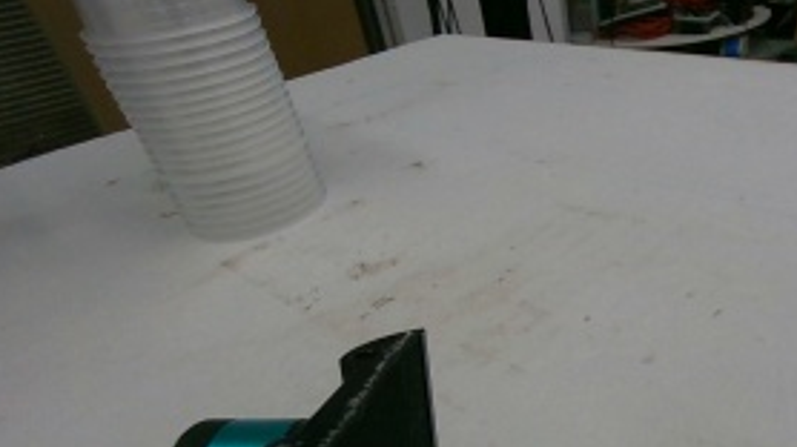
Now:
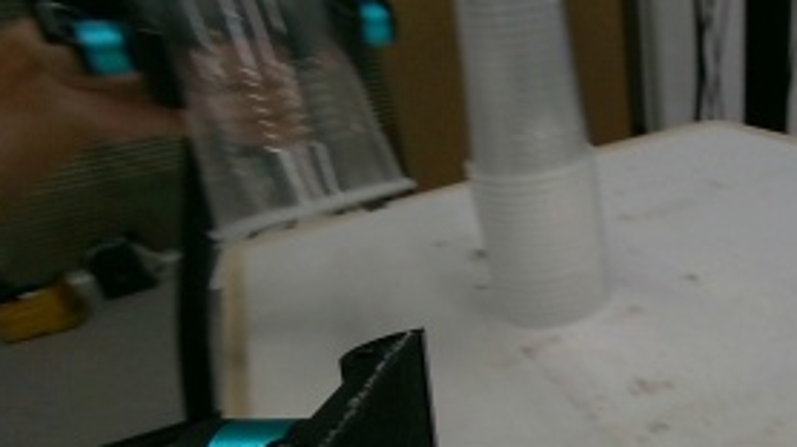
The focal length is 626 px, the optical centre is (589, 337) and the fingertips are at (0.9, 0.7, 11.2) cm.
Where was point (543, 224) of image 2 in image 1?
[209, 106]
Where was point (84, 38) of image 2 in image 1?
out of view
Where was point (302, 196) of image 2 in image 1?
out of view
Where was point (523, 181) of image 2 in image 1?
[161, 41]
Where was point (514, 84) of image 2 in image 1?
out of view
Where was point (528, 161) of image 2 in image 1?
[166, 17]
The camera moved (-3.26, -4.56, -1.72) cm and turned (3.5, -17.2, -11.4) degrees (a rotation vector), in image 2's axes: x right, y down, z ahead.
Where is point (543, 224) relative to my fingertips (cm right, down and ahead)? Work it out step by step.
Match in image 1: (209, 106)
Lens distortion: small
With the camera's turn undone = (209, 106) rotated by (-3.5, 17.2, 11.4) degrees = (477, 127)
Disparity in y = 127 - 224 = -97 px
Pixels from centre = 127 - 337 = -210 px
Depth = (focal length * move down - pixels from centre * move ahead) / disparity = (626 * (-4.56) - (-210) * (-1.72)) / (-97) = (-2854.56 - 361.2) / (-97) = -3215.76 / (-97) = 33.2 cm
Right of the camera = (x - centre x) * depth / focal length = (543 - 589) * 33.2 / 626 = -2.4 cm
Down from the camera = (y - centre y) * depth / focal length = (224 - 337) * 33.2 / 626 = -6.0 cm
From the fingertips = (right, down, depth) - fingertips = (-2.4, -6.0, 33.2) - (0.9, 0.7, 11.2) = (-3.3, -6.7, 22.0) cm
If I closed now, would that point be between the fingertips? no
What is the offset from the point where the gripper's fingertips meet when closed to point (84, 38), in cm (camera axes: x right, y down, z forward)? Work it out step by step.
Match in image 1: out of view, so can't triangulate
Estimated depth ~ 18.5 cm
Right of the camera ~ -15.1 cm
Down from the camera ~ -8.9 cm
From the fingertips = (right, down, depth) - fingertips = (-15.1, -8.9, 18.5) - (0.9, 0.7, 11.2) = (-16.0, -9.6, 7.3) cm
If I closed now, would that point be between the fingertips? no
